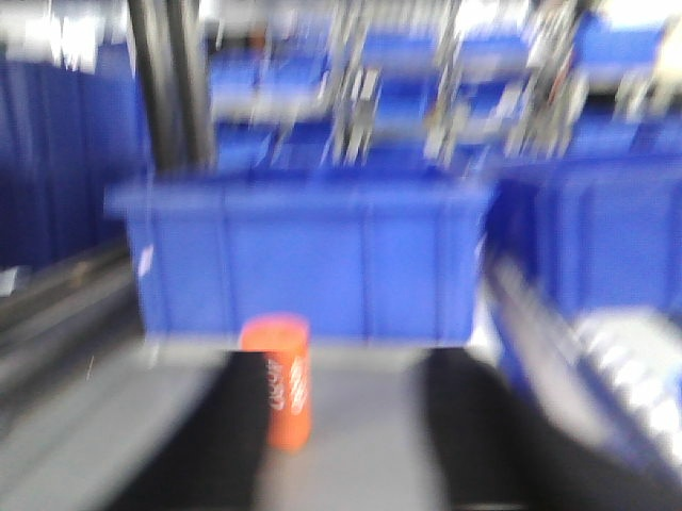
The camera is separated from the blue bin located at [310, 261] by 19.6 inches.
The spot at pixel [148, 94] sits 35.5 inches from the camera.
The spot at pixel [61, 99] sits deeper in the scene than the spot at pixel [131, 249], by 11.3 inches.
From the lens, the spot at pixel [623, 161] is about 28.8 inches away.
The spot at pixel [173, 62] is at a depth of 35.8 inches.
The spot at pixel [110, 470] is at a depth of 14.0 inches.
